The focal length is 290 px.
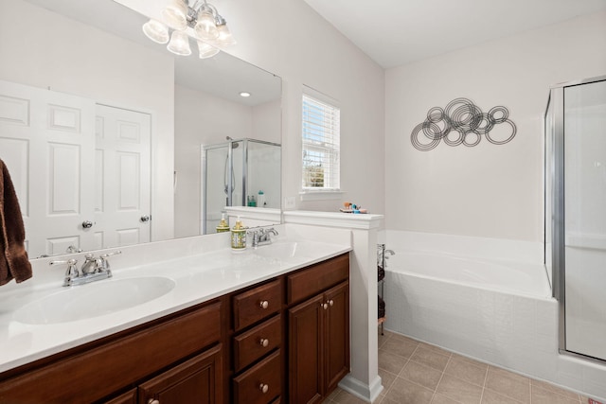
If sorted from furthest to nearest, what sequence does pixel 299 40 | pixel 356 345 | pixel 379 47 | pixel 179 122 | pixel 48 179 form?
pixel 379 47 → pixel 299 40 → pixel 356 345 → pixel 179 122 → pixel 48 179

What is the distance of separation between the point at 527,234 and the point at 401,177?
1.39 metres

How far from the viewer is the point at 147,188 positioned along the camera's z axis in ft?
4.59

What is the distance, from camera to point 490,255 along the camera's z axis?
118 inches

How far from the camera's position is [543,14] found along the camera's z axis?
2.53m

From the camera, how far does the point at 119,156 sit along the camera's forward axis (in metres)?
1.29

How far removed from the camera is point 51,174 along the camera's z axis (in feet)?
3.67

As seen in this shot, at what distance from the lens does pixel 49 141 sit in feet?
3.64

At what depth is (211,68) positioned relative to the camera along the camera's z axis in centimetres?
171

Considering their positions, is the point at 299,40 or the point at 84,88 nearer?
the point at 84,88

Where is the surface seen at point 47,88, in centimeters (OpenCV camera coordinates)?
(-98, -44, 111)

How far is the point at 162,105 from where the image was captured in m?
1.46

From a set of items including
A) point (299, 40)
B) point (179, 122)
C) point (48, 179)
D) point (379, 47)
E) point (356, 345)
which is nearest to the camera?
point (48, 179)

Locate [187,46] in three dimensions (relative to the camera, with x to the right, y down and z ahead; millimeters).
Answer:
(-618, -834, 1546)

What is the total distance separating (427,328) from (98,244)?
240cm

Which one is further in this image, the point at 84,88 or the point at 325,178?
the point at 325,178

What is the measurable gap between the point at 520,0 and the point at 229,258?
3022 millimetres

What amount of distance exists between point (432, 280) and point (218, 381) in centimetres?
190

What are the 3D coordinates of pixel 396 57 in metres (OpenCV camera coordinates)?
(1.08, -1.68, 3.33)

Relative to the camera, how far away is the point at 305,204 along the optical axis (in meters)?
2.39

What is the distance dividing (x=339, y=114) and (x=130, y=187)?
2.02 m

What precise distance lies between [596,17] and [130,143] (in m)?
3.79

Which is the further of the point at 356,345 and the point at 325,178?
the point at 325,178
